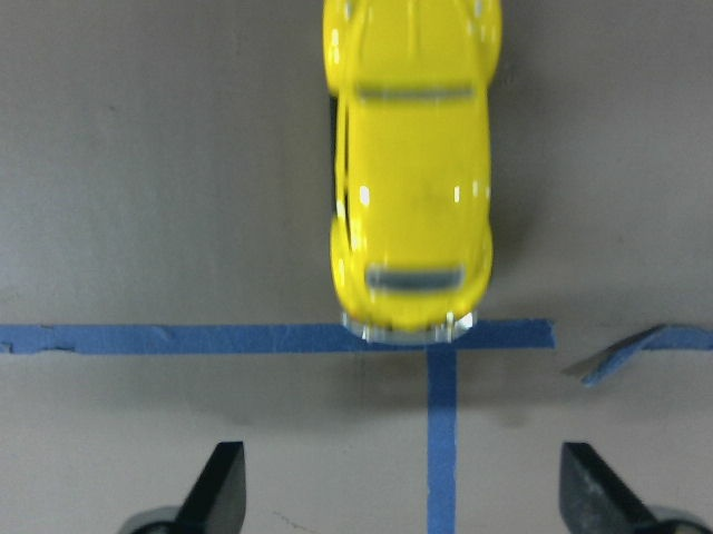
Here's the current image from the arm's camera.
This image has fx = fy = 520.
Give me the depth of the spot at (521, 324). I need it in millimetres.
about 173 mm
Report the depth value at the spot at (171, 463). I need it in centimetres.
about 18.3 cm
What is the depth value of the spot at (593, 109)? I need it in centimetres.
about 16.1 cm
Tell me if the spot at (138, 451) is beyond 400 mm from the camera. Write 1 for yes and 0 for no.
0
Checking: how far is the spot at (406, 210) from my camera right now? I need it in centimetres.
about 12.5 cm
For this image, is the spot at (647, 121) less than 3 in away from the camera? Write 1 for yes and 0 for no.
0
